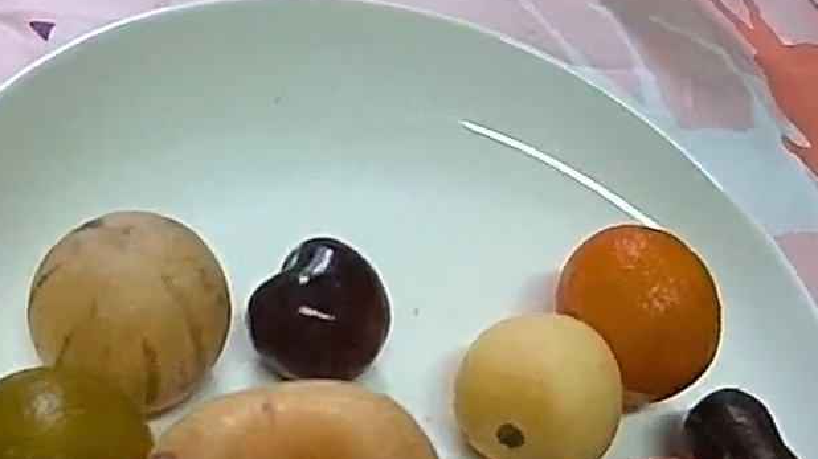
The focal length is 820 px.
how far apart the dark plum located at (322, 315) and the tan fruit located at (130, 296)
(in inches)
The distance is about 1.7 inches.
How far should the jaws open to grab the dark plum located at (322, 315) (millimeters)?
I'd say 32 millimeters.
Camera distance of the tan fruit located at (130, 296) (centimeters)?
Somewhere near 15.2 centimeters.
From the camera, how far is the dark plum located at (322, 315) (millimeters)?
The dark plum located at (322, 315) sits about 173 millimeters away.
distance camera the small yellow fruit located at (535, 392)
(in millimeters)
Somewhere near 166 millimeters.
